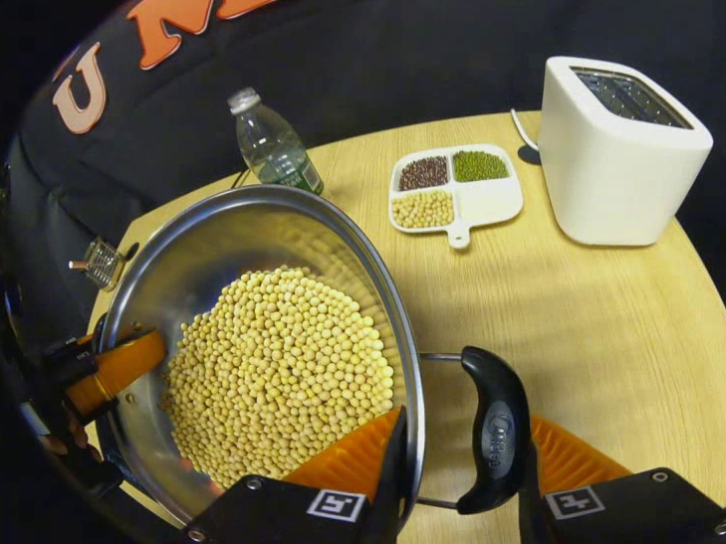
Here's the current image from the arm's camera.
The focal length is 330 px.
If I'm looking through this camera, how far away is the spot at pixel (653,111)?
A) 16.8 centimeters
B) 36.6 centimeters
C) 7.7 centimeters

A

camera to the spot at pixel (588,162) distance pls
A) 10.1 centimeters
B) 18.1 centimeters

B

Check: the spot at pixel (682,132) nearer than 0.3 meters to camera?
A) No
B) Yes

B

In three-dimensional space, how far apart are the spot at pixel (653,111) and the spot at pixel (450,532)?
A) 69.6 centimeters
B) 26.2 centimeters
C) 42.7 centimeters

C

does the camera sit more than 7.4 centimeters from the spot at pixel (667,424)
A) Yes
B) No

A

